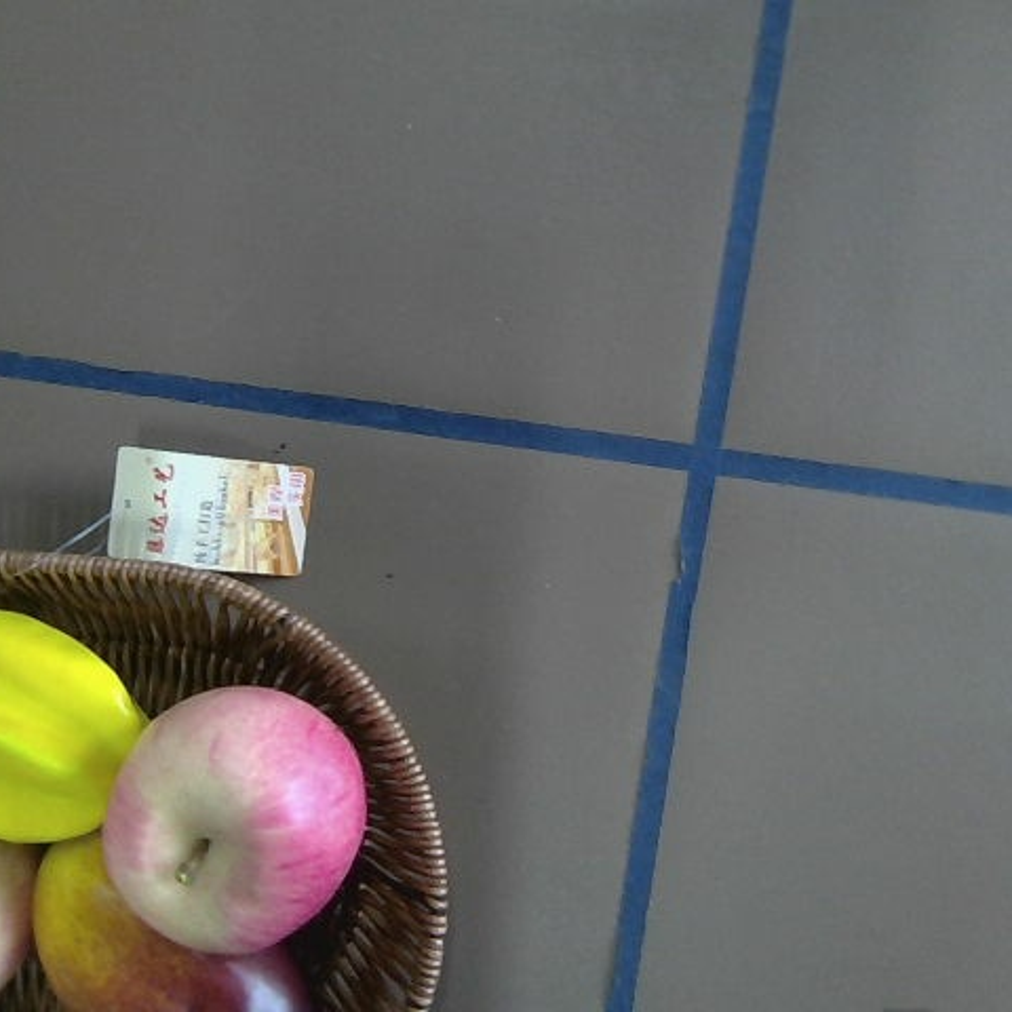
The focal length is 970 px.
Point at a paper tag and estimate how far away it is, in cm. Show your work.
Pixel: (199, 511)
Opposite edges: (114, 501), (306, 524)
Size in pixels = √((306 - 114)² + (524 - 501)²) = 193 px
True size ≈ 7.1 cm
Distance from the camera = focal length · true size / size in pixels = 970 · 7.1 / 193 = 35.7 cm
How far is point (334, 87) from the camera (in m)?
0.373
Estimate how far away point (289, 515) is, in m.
0.373
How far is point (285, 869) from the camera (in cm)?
29.3
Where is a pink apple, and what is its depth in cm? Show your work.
Pixel: (237, 806)
Opposite edges: (175, 939), (295, 698)
Size in pixels = √((295 - 175)² + (939 - 698)²) = 269 px
True size ≈ 8.0 cm
Distance from the camera = focal length · true size / size in pixels = 970 · 8.0 / 269 = 28.8 cm
